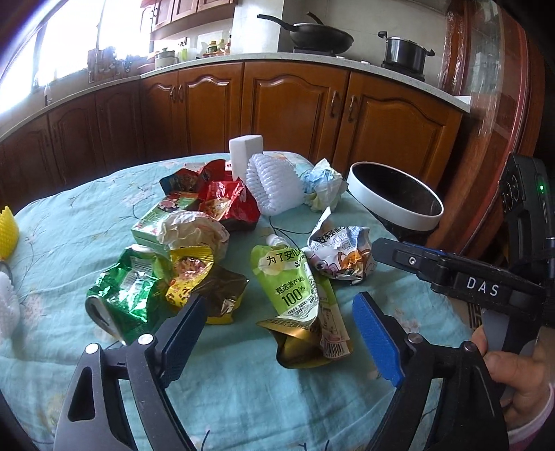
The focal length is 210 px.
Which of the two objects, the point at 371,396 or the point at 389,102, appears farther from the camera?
the point at 389,102

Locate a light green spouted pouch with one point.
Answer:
(295, 288)

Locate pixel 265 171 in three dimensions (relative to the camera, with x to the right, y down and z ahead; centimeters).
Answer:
(-1.9, -8.4, 27.7)

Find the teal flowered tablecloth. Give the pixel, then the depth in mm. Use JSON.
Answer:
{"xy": [242, 399], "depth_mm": 123}

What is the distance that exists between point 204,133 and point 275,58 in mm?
539

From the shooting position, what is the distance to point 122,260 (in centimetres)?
17.2

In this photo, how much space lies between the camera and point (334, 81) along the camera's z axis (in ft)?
2.149

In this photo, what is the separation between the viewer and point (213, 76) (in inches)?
32.23

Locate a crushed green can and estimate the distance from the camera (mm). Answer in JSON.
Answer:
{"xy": [121, 301], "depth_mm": 139}

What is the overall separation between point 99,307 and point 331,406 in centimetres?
19.0

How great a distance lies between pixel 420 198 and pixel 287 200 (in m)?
0.358

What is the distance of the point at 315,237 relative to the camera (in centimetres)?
22.8

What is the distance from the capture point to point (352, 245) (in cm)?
20.7

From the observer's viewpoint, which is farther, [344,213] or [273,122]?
[273,122]

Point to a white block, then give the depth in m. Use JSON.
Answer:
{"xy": [246, 154], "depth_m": 0.285}

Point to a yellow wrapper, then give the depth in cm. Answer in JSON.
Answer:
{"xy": [197, 281], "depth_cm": 16.6}

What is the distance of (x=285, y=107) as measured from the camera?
80.2 centimetres

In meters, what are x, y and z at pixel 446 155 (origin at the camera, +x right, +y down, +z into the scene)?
(0.655, -0.313, 0.631)

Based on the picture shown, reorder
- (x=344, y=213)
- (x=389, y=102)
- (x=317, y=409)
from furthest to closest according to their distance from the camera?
(x=389, y=102), (x=344, y=213), (x=317, y=409)

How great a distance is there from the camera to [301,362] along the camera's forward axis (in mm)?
141

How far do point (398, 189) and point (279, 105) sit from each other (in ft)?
2.039

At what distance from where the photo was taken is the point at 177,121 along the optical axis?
40.14 inches
